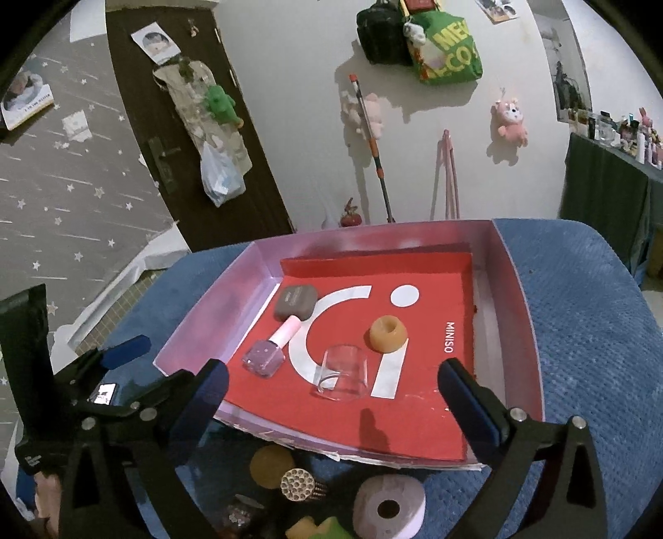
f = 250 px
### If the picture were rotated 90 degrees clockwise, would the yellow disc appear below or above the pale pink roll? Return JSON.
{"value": "above"}

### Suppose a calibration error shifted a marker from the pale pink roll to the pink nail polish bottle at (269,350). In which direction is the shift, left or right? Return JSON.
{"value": "left"}

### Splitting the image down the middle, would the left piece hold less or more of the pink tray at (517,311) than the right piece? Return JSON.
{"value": "less"}

